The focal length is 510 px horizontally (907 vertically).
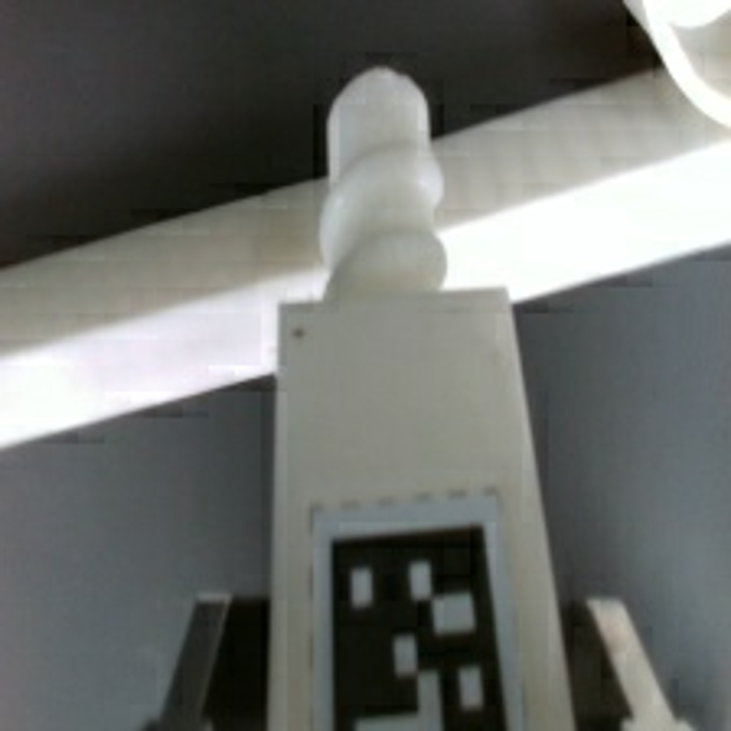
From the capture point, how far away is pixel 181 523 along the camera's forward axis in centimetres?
23.8

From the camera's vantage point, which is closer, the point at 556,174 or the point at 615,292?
the point at 556,174

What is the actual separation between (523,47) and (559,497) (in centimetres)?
13.1

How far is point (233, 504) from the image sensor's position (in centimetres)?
23.5

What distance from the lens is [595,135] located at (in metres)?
0.152

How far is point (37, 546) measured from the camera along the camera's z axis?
23.8 cm

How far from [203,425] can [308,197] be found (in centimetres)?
8.1

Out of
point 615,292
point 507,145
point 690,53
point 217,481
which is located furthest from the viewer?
point 217,481

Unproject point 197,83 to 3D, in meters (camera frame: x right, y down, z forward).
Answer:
(-0.054, -0.048, 0.161)

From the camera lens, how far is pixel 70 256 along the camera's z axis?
0.576 ft

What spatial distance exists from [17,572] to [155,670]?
7.3 cm

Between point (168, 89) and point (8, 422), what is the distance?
0.078 m

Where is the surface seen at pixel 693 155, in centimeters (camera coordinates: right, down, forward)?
(8.9, -3.2, 14.2)

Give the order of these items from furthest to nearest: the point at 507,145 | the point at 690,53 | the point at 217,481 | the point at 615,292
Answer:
the point at 217,481 → the point at 615,292 → the point at 507,145 → the point at 690,53

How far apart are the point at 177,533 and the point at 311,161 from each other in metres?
0.128

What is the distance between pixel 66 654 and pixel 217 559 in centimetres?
9.3

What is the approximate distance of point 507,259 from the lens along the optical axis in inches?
6.01

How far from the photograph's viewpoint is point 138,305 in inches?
6.27

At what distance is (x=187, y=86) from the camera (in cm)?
16.1

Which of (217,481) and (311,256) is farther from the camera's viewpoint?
(217,481)

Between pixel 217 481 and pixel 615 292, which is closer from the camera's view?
pixel 615 292

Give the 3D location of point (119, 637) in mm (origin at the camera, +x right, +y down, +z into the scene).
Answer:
(-130, 81, 268)

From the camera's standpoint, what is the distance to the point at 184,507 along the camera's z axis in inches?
9.20
